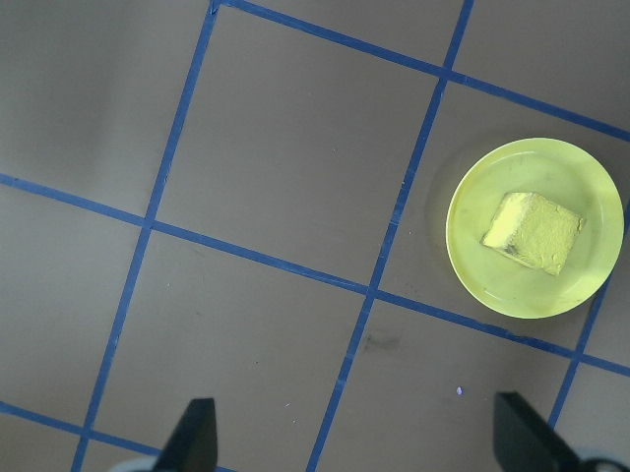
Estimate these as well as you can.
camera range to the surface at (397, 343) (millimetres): 492
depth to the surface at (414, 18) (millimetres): 462
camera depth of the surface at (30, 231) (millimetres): 470
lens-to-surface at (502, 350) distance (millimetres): 496
